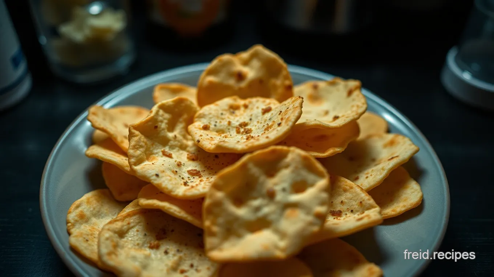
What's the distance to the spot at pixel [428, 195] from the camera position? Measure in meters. Close to 0.356 meters.
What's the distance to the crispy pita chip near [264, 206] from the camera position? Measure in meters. Close to 0.308 meters.
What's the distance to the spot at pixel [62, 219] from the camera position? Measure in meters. Close to 0.338 meters.
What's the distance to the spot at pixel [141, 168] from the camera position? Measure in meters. Close to 0.333 meters.
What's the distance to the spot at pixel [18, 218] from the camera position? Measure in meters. Close to 0.399 meters.
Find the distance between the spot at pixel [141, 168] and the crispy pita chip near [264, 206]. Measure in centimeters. The distance is about 7.4 centimeters.
